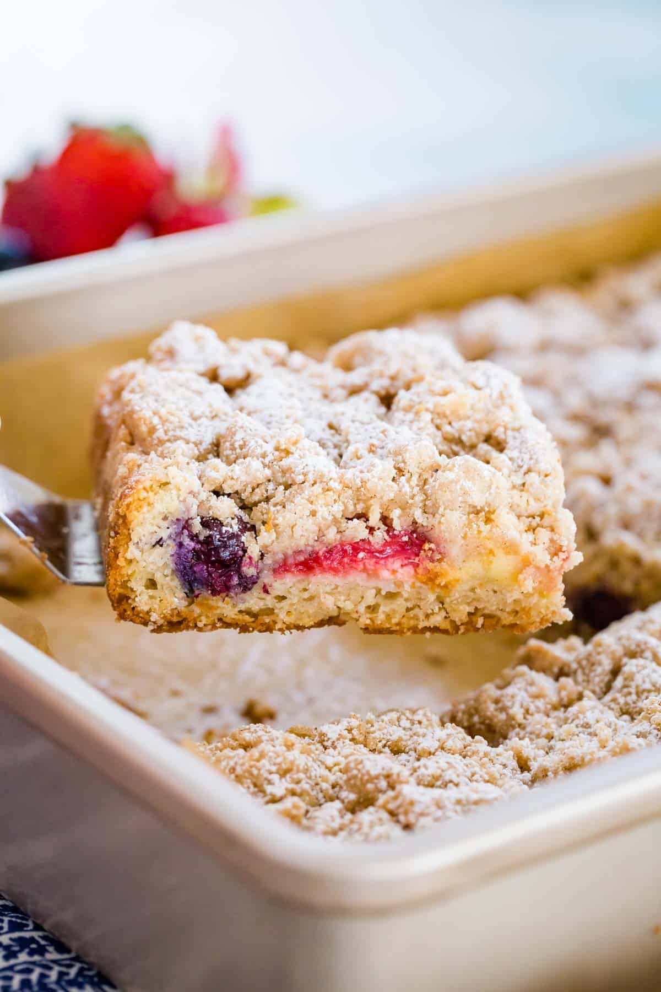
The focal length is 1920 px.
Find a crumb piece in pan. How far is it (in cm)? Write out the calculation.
Pixel: (329, 490)
Opposite edges: (99, 466), (571, 518)
Size in pixels = √((571 - 99)² + (518 - 466)²) = 475 px
Real size ≈ 7.6 cm
Distance = focal length · real size / size in pixels = 1920 · 7.6 / 475 = 30.7 cm
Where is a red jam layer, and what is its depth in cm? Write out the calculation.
Pixel: (357, 556)
Opposite edges: (274, 570), (426, 543)
Size in pixels = √((426 - 274)² + (570 - 543)²) = 154 px
Real size ≈ 2.5 cm
Distance = focal length · real size / size in pixels = 1920 · 2.5 / 154 = 31.2 cm
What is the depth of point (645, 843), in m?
0.27
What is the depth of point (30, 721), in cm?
27.8
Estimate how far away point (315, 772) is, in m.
0.28
